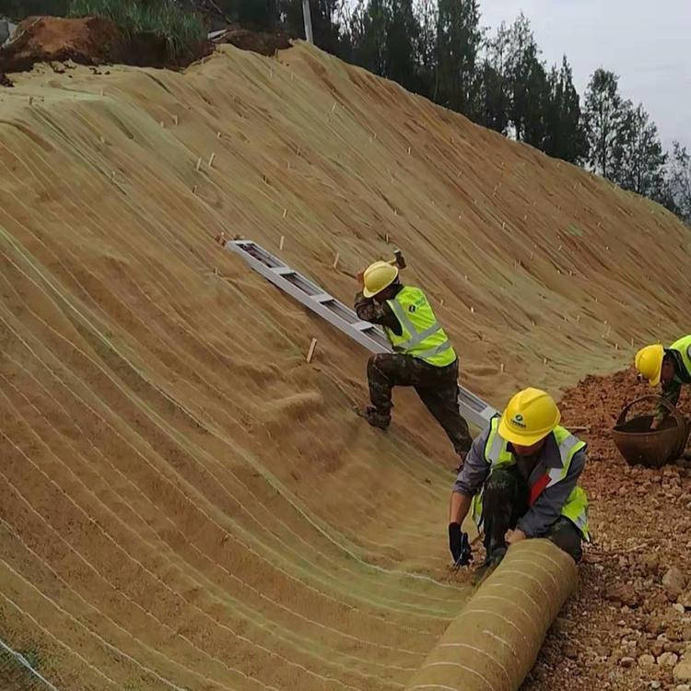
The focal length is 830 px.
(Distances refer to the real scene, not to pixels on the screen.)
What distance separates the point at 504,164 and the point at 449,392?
13941 mm

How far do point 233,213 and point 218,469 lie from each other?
4.39 meters

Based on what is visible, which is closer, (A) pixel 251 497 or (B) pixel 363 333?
(A) pixel 251 497

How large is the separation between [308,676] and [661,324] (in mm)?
13589

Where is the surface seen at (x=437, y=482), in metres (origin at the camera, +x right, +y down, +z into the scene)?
(0.70, 1.05, 6.38)

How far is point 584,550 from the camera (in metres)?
4.84

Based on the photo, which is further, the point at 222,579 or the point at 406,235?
the point at 406,235

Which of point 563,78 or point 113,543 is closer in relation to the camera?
point 113,543

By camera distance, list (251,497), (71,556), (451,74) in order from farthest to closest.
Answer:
(451,74) > (251,497) > (71,556)

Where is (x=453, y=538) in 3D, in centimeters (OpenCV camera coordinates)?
(57, 102, 441)

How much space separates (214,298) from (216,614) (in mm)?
3388

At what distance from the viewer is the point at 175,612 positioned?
153 inches

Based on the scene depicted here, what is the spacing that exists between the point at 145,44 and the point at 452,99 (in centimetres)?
1450

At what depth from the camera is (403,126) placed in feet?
55.9

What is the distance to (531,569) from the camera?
382 centimetres

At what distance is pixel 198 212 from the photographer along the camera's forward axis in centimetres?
818

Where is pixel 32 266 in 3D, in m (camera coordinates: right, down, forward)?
(-2.09, -0.53, 5.57)

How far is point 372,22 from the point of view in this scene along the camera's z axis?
2623cm

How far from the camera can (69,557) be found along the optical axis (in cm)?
389

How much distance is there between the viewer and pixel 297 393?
632 cm

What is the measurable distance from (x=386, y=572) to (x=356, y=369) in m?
2.82

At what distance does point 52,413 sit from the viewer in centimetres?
459

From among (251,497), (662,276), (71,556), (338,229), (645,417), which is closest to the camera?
(71,556)
